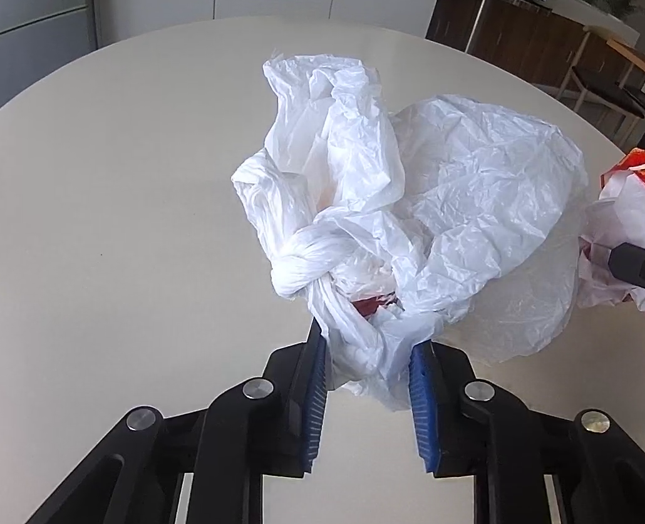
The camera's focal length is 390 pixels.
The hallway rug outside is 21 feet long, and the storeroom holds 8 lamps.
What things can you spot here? Plastic bag, table, gripper jaws, chair, crinkled item with red
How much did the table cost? Can't tell from the photo.
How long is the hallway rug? The hallway rug is 21 feet long.
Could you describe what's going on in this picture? A black gripper with blue ridged pads is reaching toward a crumpled, knotted white plastic bag on a pale round table. Another crinkled item with some red on it sits at the right edge, with a dark object in front of it. Pale panels, brown wood and a chair can be seen in the background.
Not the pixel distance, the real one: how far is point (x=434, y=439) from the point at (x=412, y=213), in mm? Approx. 61 millimeters.
